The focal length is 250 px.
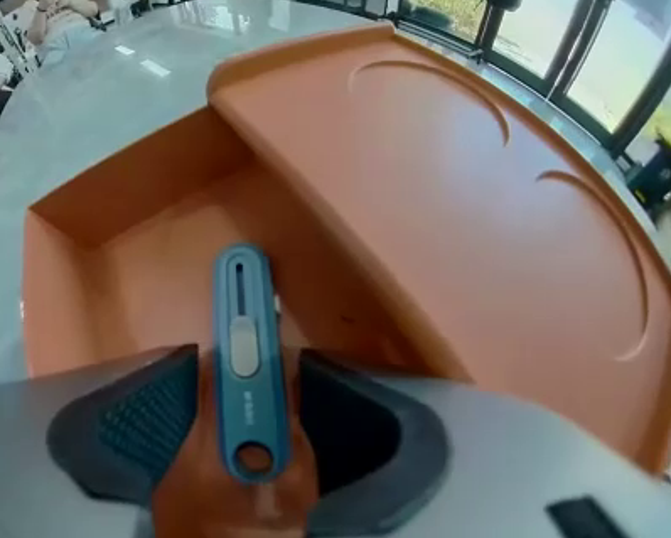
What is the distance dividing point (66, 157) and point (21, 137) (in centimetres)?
16.9

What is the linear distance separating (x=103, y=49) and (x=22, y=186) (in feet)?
1.38

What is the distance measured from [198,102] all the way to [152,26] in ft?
1.47

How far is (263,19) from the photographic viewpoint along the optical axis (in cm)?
31.5

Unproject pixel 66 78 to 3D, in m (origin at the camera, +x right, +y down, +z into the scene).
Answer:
(-0.458, -0.341, 0.204)

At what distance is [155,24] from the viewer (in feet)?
1.01

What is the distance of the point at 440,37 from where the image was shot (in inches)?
82.23

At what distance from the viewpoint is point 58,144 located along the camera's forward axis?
0.483 ft

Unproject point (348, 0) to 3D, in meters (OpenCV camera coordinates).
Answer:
(0.378, -2.710, 1.882)

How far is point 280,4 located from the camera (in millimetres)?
369

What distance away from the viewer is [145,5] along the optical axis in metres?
2.20

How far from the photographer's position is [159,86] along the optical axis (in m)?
0.20

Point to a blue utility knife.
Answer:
(243, 355)

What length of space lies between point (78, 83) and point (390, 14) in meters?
3.11

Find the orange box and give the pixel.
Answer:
[449,186]

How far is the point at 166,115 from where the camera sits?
0.591 ft
